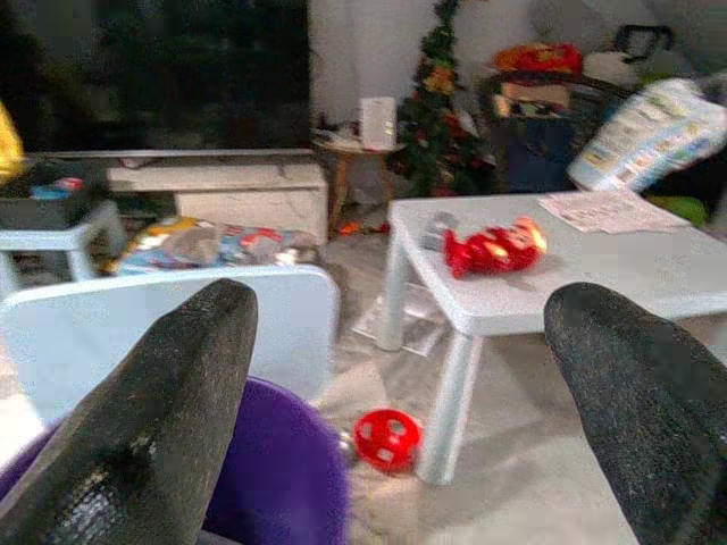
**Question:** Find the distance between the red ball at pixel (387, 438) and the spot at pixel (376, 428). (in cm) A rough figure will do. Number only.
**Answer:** 3

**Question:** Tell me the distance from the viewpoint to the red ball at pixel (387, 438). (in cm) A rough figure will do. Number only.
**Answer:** 107

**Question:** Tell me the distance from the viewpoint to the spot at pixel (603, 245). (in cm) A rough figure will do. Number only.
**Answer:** 101

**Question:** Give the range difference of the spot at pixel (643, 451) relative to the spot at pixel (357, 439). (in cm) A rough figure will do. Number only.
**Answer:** -97

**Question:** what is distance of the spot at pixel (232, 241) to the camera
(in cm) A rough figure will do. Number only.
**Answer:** 149

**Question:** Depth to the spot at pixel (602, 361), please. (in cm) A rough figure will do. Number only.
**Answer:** 8

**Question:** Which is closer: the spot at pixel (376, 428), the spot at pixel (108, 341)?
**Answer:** spot at pixel (108, 341)

